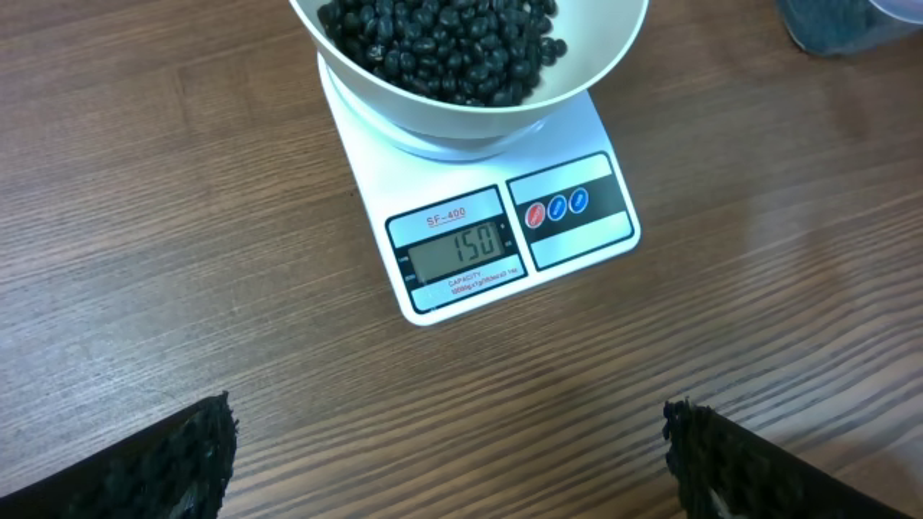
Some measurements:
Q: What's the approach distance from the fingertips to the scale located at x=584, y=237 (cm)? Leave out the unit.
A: 18.3
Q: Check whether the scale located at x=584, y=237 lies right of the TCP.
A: Yep
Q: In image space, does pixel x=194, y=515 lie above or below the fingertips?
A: Below
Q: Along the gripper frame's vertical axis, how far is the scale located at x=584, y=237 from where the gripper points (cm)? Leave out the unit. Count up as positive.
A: -3.7
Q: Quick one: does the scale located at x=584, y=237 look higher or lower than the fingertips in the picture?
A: Higher
